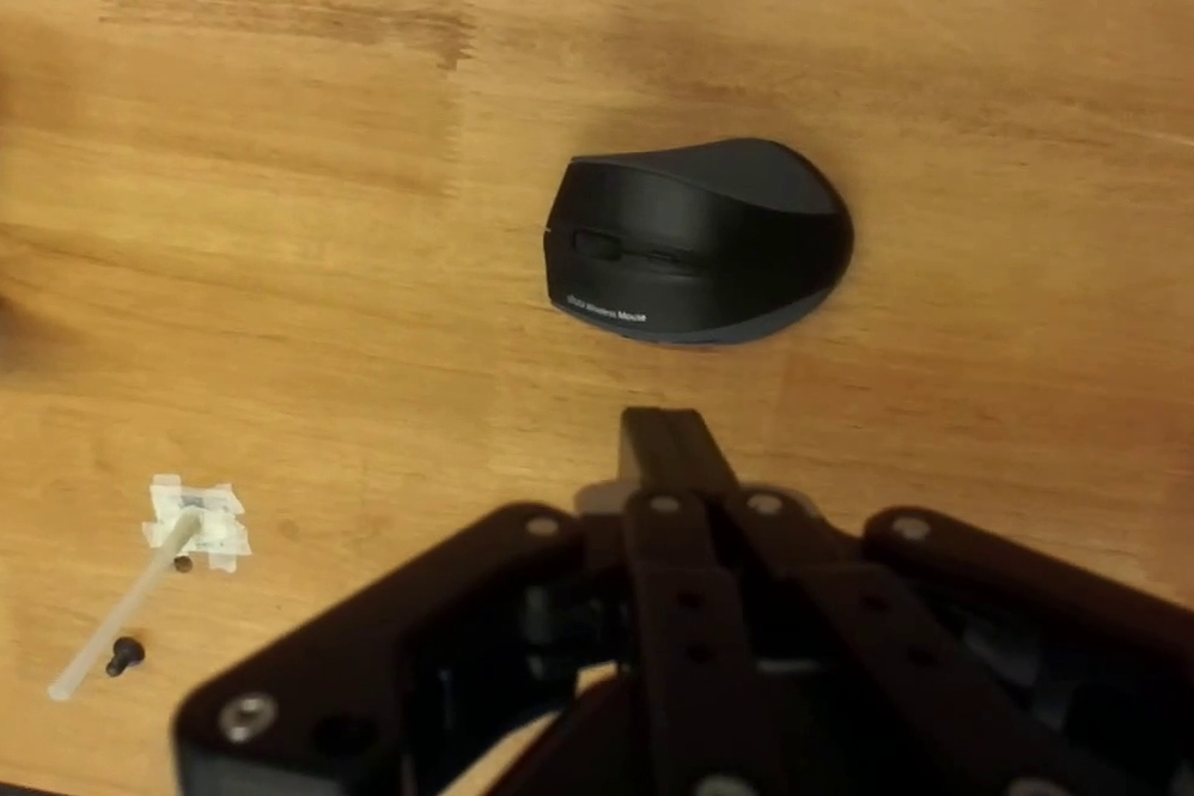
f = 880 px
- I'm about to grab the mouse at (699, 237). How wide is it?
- The physical width of the mouse at (699, 237) comes out to 6.6 cm.
